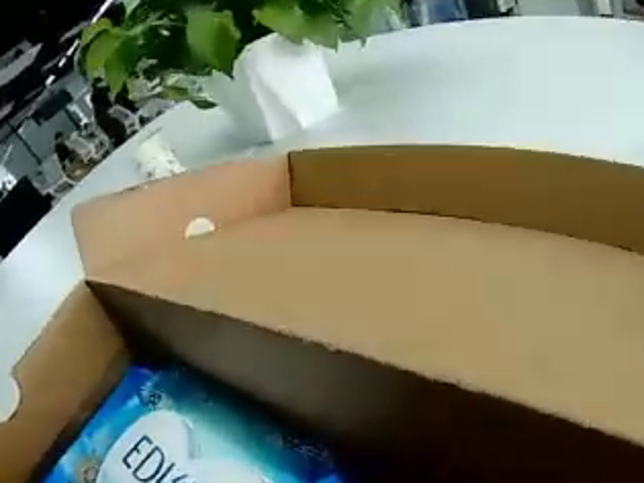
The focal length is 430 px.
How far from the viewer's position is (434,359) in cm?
7.8

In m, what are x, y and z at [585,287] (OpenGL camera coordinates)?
(0.081, -0.009, -0.116)

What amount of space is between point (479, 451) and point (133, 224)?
8.02 inches

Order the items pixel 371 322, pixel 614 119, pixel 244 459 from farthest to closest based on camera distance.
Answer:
pixel 614 119 > pixel 244 459 > pixel 371 322

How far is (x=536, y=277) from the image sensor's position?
0.126 metres

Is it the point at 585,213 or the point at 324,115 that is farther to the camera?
the point at 324,115

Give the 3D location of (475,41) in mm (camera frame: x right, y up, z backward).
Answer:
(246, 348, -635)

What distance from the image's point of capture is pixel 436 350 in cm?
8.1

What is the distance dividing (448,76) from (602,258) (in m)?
0.426

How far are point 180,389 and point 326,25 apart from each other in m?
0.413

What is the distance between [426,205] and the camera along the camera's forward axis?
0.237 meters

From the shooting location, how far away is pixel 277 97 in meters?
0.500

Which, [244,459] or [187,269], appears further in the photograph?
[187,269]

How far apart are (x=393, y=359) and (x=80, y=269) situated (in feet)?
1.903

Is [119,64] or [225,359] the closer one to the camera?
[225,359]

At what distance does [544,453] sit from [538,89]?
431mm

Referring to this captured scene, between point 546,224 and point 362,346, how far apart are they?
0.496 ft

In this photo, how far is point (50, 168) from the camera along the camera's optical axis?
4.949 m

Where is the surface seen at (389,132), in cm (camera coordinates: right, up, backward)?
(6.6, 11.2, -42.0)

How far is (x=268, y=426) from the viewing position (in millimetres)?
146

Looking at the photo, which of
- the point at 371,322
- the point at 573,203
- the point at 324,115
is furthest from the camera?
the point at 324,115

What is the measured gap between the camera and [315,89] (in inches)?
20.75

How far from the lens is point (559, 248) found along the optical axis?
16.3 centimetres
